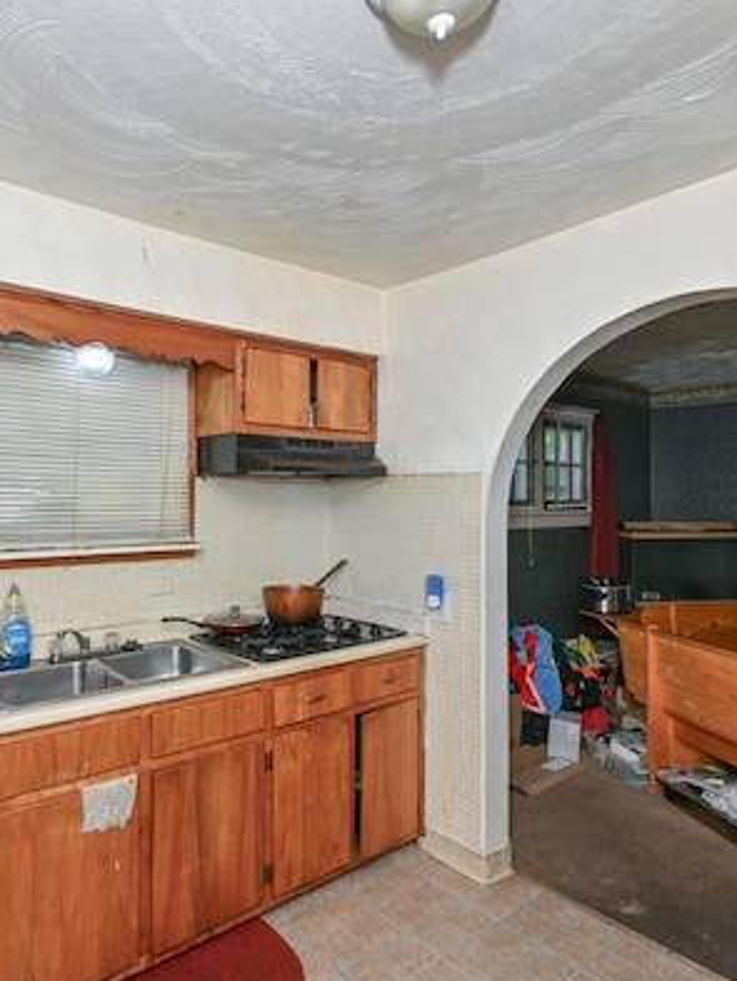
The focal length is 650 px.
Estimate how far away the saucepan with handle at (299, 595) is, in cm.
277.5
